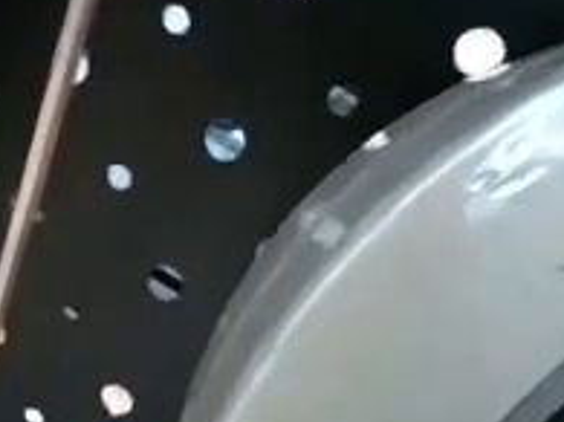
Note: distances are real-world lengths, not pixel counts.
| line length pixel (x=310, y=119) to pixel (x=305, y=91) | 0.4 cm |
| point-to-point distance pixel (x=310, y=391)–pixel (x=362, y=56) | 6.3 cm |
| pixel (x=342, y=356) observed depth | 6.8 cm |
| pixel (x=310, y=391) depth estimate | 6.8 cm |
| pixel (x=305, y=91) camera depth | 12.5 cm |
